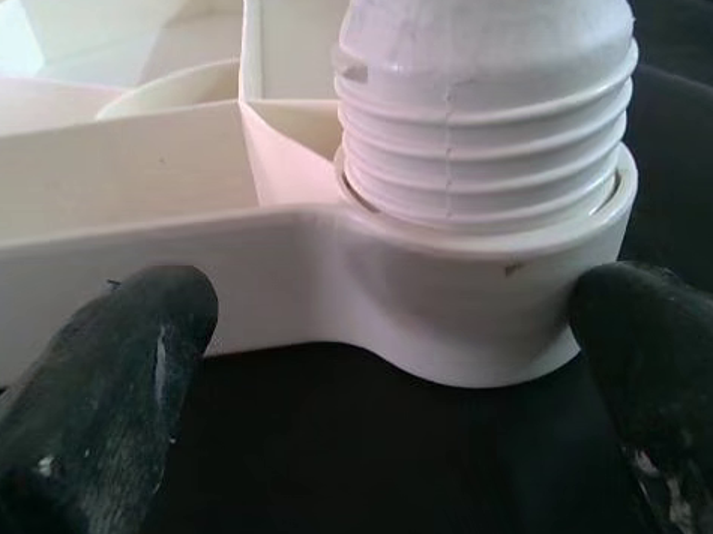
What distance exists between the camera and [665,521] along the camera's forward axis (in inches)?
2.88

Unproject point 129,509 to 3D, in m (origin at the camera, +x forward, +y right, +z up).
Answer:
(0.069, -0.026, -0.027)

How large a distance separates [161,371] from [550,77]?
2.44 inches

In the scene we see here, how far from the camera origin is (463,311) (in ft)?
0.330

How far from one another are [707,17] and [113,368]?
28.4 cm

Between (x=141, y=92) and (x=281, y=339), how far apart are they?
0.076 meters

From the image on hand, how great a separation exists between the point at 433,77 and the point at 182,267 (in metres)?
0.044

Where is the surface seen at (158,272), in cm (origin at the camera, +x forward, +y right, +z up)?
(8.6, -2.8, -0.1)

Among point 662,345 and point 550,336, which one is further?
point 550,336

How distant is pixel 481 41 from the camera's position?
7.7 cm

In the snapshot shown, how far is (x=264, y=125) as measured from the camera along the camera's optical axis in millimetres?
110

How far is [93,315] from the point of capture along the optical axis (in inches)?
2.84

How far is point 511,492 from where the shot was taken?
3.85 inches

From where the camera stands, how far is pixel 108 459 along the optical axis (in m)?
0.063

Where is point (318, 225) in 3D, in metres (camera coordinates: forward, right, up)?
(0.097, -0.006, 0.007)

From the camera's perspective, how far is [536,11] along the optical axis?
7.6 centimetres

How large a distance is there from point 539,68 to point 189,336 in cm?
5.9

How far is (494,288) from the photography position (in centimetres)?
9.6

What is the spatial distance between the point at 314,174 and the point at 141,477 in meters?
0.053

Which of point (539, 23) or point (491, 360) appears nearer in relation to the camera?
point (539, 23)
